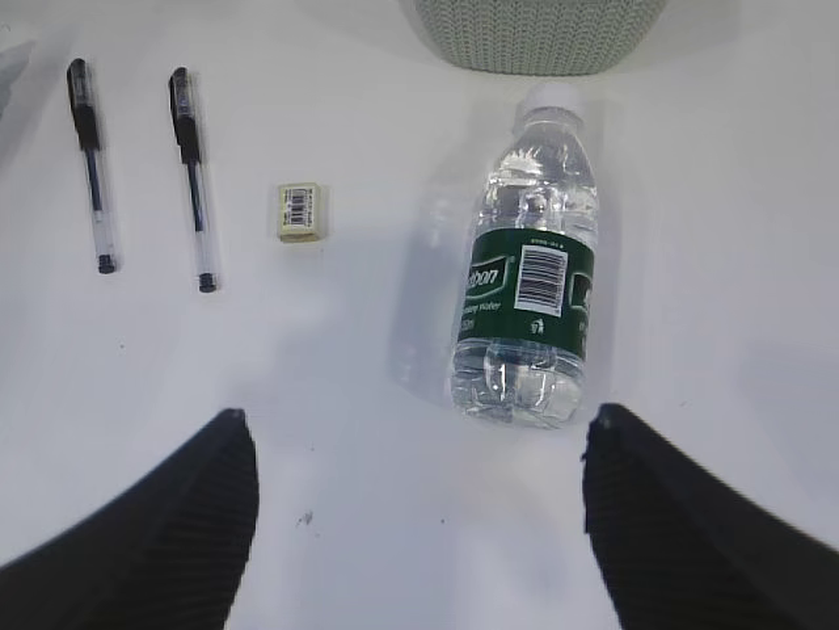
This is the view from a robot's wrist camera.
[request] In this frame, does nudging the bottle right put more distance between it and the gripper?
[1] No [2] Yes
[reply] [2] Yes
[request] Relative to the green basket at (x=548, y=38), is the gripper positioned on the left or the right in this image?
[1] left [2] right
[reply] [1] left
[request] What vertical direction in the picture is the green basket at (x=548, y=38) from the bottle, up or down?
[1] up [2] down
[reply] [1] up
